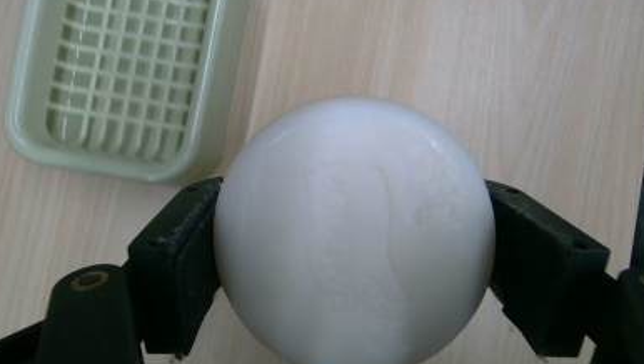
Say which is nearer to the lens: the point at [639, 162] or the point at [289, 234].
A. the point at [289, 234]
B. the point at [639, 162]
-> A
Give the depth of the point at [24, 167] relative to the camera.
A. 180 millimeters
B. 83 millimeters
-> A
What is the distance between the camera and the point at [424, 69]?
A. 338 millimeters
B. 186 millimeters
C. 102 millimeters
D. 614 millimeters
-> B
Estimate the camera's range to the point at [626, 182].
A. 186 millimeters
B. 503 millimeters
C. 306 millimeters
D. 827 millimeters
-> A
